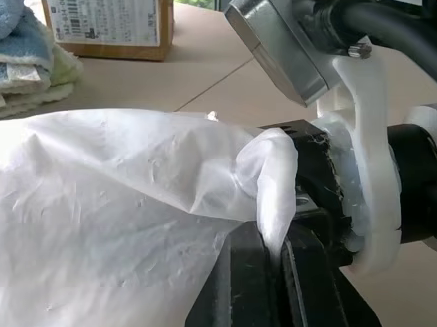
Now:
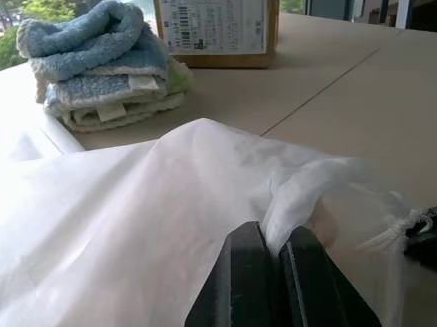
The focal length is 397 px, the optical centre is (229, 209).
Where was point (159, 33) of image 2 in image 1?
[46, 19]
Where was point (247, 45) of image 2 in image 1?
[140, 37]
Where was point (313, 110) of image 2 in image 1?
[203, 105]
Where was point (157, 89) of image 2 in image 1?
[39, 80]
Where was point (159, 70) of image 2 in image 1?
[41, 60]
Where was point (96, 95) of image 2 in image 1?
out of view
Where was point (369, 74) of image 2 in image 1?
[259, 71]
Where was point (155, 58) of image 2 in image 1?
[37, 47]
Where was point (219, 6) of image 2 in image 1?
out of view
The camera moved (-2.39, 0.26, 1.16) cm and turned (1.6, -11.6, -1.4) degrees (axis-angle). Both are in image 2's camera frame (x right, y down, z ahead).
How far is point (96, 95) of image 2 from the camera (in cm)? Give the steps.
In image 1: out of view, so can't triangulate
Depth by eye ≈ 32.9 cm
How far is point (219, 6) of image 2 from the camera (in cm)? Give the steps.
In image 1: out of view, so can't triangulate
Depth by eye ≈ 41.4 cm
